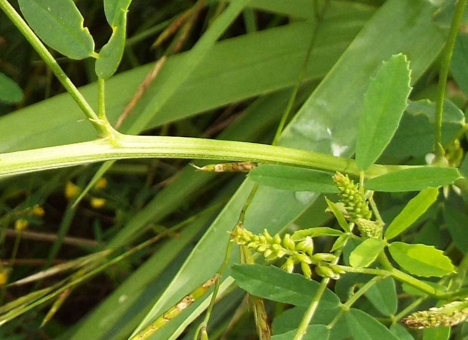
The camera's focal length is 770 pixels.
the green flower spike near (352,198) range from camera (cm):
14.7
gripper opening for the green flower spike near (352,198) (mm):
4
